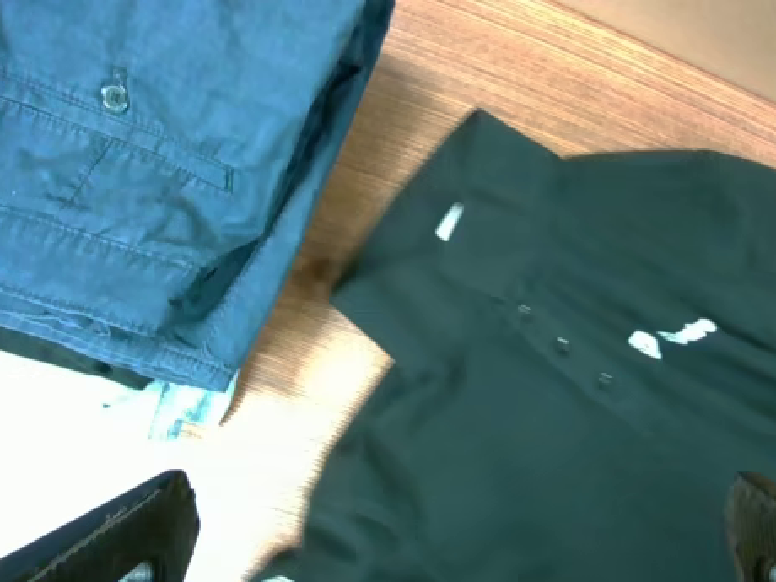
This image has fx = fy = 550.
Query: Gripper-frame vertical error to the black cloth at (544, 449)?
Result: Down: 18.1 cm.
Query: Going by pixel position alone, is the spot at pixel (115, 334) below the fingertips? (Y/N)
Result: N.
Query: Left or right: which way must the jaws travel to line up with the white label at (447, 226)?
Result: Left.
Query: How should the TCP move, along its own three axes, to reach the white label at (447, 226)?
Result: Left: 1.1 cm, down: 4.5 cm, forward: 28.9 cm.
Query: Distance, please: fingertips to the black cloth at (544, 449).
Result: Roughly 29.1 cm.
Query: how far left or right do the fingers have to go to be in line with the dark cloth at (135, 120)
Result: Left: 17.1 cm.
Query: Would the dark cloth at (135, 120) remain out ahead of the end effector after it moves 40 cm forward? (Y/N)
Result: N.
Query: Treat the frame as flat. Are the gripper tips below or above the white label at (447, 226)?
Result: Below.
